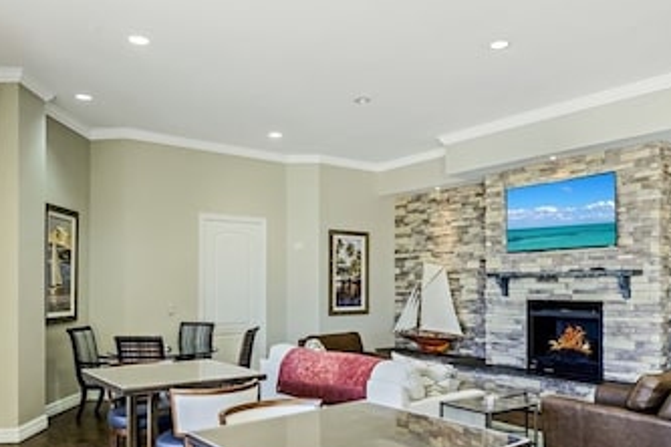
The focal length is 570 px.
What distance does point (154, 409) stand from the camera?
3284 millimetres

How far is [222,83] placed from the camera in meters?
5.50

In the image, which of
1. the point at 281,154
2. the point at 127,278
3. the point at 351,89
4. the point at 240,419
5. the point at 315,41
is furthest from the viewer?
the point at 281,154

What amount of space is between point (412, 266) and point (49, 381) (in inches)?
208

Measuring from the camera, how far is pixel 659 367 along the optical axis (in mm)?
5417

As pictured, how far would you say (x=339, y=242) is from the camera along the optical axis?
841cm

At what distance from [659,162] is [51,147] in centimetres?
621

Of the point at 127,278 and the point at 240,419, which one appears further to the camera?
the point at 127,278

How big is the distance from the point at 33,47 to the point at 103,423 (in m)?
3.53

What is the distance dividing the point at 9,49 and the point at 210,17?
182 centimetres

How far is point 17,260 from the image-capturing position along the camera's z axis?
16.3 feet

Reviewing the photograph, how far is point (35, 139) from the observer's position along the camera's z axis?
5.47 meters

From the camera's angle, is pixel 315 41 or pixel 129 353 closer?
pixel 315 41

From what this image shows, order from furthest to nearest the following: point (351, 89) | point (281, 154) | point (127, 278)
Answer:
point (281, 154) > point (127, 278) > point (351, 89)

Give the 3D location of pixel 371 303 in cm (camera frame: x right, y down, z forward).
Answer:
(57, 127, 871)

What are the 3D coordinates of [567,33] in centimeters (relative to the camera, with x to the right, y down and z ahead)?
(175, -140, 443)

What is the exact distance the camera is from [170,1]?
13.1ft

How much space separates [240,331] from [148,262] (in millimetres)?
1530

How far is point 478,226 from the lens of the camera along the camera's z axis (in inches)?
313

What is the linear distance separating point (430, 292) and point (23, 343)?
5274mm

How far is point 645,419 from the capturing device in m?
3.43

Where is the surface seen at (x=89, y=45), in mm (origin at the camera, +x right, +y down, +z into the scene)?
(-1924, -1363, 4687)

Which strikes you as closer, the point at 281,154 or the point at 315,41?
the point at 315,41
